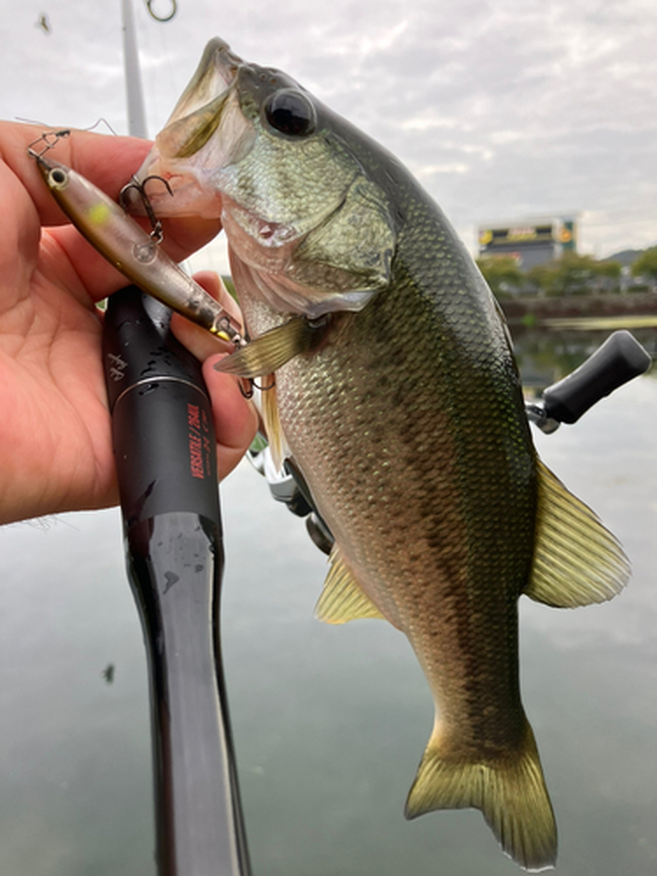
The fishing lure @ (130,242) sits 21 centimeters from the camera.
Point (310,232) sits 22 centimeters from the camera.
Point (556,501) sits 23 centimeters from the camera.
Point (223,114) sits 21 centimeters from the camera.
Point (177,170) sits 20 centimeters from the camera.
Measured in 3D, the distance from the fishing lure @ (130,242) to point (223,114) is 4 centimeters.
